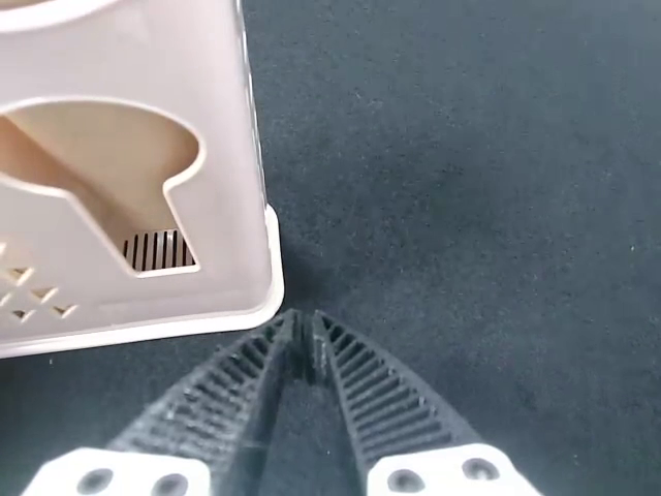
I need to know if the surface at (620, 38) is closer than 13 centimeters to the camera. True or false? false
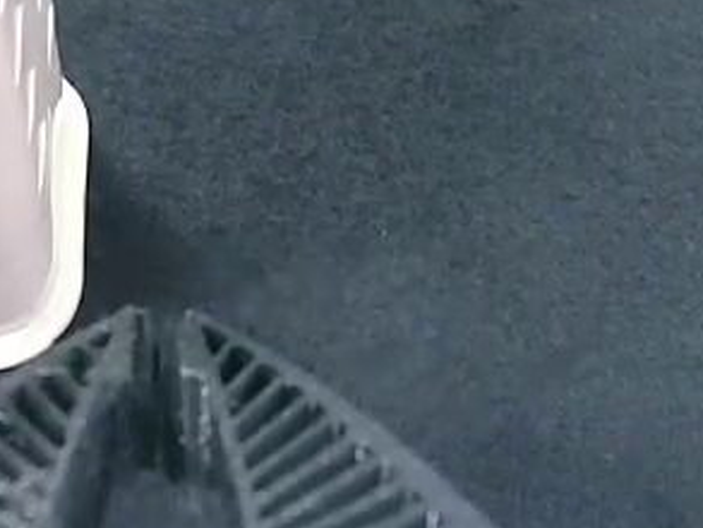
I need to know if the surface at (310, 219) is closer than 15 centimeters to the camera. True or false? false
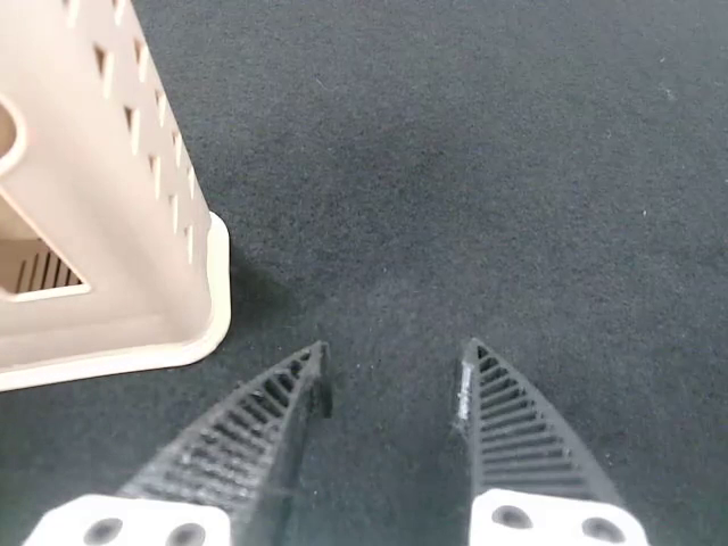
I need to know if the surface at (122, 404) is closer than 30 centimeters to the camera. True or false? true
